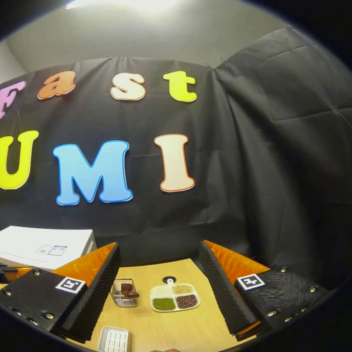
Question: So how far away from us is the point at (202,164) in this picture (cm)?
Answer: 77.9 centimetres

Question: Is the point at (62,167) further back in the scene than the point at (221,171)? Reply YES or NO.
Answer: NO

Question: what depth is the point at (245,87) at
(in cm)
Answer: 70.3 centimetres

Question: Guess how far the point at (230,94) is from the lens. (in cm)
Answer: 80.5 centimetres

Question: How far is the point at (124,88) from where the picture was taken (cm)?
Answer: 67.6 centimetres

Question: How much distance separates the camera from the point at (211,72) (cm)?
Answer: 88.0 centimetres

